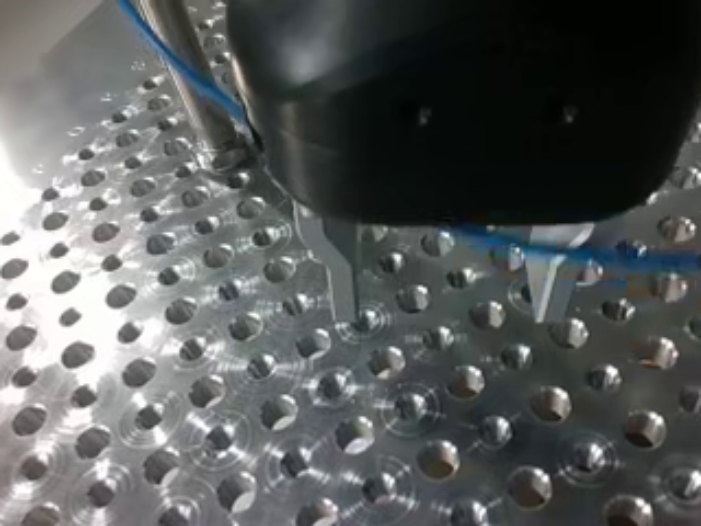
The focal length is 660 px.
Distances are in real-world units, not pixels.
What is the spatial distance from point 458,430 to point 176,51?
5.09 inches

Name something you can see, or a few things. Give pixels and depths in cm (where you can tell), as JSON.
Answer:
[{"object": "cable", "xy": [669, 261]}, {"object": "upright post", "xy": [202, 110], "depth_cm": 20.8}]

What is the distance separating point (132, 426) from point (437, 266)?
0.087m

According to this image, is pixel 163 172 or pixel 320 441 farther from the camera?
pixel 163 172

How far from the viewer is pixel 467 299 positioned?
17.1cm

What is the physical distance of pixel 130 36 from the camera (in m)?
0.288

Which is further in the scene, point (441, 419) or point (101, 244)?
point (101, 244)

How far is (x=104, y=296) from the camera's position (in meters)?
0.195

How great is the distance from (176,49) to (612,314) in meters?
0.138

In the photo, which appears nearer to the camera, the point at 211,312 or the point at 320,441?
the point at 320,441

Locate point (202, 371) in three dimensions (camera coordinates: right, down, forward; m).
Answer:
(-0.037, 0.028, 0.172)

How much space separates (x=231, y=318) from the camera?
181 mm

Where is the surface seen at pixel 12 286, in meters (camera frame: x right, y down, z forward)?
(-0.099, 0.007, 0.205)

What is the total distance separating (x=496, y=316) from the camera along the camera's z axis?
0.166 meters

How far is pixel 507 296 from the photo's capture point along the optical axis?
0.169 meters

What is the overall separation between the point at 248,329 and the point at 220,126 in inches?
2.78

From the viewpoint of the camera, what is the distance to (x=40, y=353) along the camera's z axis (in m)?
0.186

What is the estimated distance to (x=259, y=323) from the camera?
0.589 feet
